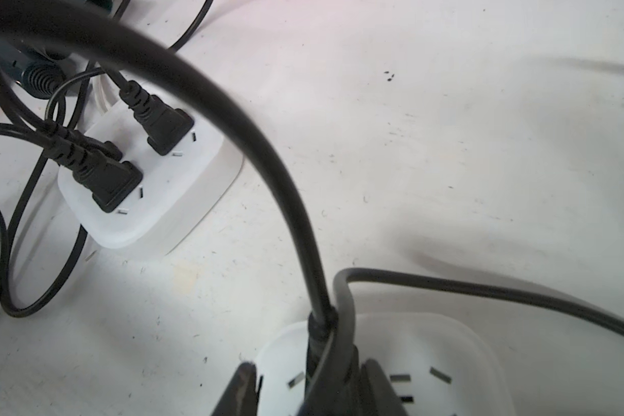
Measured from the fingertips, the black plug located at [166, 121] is 15.0 cm away.
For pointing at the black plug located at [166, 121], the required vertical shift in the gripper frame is up.
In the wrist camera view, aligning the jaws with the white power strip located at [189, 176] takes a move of 6.6 cm left and 0.6 cm up.
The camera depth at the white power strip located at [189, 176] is 18.8 cm.
